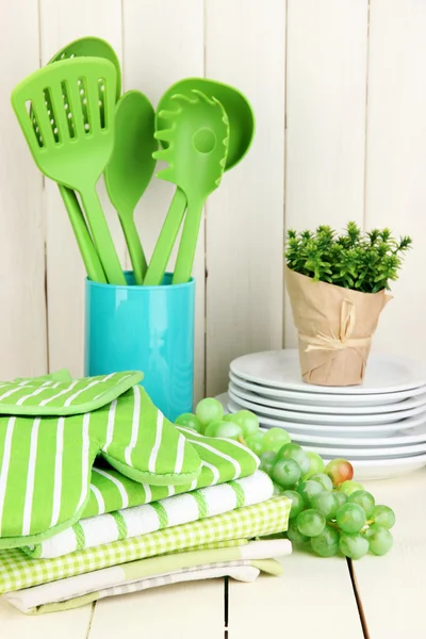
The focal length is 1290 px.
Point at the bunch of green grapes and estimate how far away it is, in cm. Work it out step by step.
Location: (306, 487)
Edge pixels: (201, 402), (387, 551)
Span in pixels = √((387 − 201)² + (551 − 402)²) = 238 px
True span ≈ 21.7 cm
Distance from the camera = focal length × true span ÷ span in pixels = 1290 × 21.7 ÷ 238 = 117.6 cm
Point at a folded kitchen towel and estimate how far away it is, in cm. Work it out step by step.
Location: (145, 583)
Edge pixels: (11, 604), (279, 563)
Span in pixels = √((279 − 11)² + (604 − 563)²) = 271 px
True span ≈ 23.2 cm
Distance from the camera = focal length × true span ÷ span in pixels = 1290 × 23.2 ÷ 271 = 110.4 cm
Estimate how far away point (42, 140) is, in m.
1.41
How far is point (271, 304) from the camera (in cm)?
163.7
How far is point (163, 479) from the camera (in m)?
1.07
